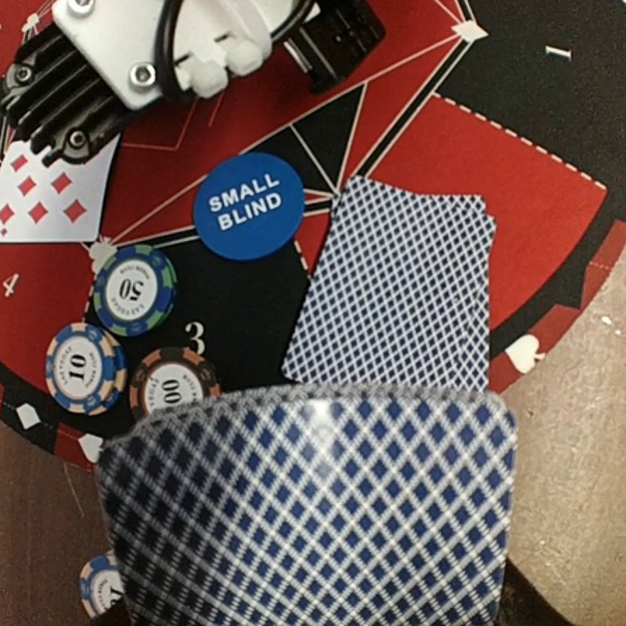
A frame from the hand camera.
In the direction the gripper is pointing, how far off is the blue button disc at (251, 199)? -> 0.129 m.
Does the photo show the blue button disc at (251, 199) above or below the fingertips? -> Above.
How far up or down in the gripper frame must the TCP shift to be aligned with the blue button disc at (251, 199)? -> Up 0.048 m.
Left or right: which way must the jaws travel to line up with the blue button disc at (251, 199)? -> Left.
